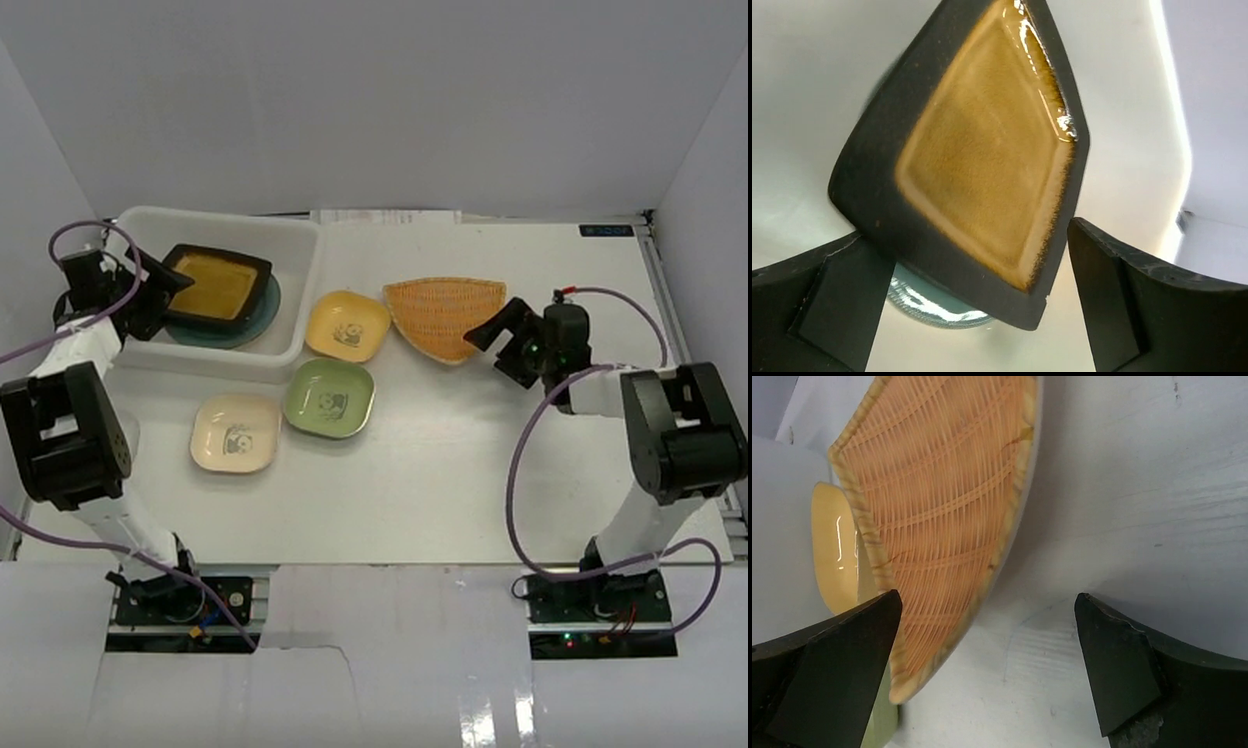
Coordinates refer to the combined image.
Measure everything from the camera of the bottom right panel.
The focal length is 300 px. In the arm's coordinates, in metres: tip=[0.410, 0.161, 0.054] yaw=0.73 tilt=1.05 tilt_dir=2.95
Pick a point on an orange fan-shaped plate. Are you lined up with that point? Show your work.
Orange fan-shaped plate: pixel (937, 492)
Where the gripper would land if lowered straight down: (987, 600)
Error right in the picture ≈ -0.081 m
Error up in the picture ≈ 0.060 m
Picture right, in the arm's axes = (cos(yaw), sin(yaw)) = (cos(0.73), sin(0.73)) = (0.745, 0.667)
Picture up, in the arm's axes = (-sin(yaw), cos(yaw)) = (-0.667, 0.745)
Move = error right × picture right + error up × picture up = -0.081 × (0.745, 0.667) + 0.060 × (-0.667, 0.745) = (-0.100, -0.009) m
New position = tip + move = (0.410, 0.161) + (-0.100, -0.009) = (0.310, 0.152) m
Length of the move = √((-0.100)² + (-0.009)²) = 0.100 m
Lined up (within 0.02 m)? 0.100 ≥ 0.02, so no
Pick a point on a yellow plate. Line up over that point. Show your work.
Yellow plate: pixel (833, 545)
Where the gripper would land if lowered straight down: (987, 600)
Error right in the picture ≈ -0.295 m
Error up in the picture ≈ 0.013 m
Picture right, in the arm's axes = (cos(yaw), sin(yaw)) = (cos(0.73), sin(0.73)) = (0.745, 0.667)
Picture up, in the arm's axes = (-sin(yaw), cos(yaw)) = (-0.667, 0.745)
Move = error right × picture right + error up × picture up = -0.295 × (0.745, 0.667) + 0.013 × (-0.667, 0.745) = (-0.228, -0.187) m
New position = tip + move = (0.410, 0.161) + (-0.228, -0.187) = (0.182, -0.026) m
Length of the move = √((-0.228)² + (-0.187)²) = 0.295 m
Lined up before the move (within 0.02 m)? 0.295 ≥ 0.02, so no
